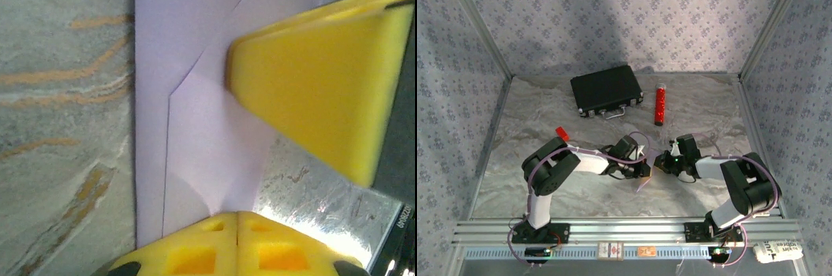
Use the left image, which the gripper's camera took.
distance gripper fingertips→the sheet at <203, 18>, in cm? About 6.1 centimetres.
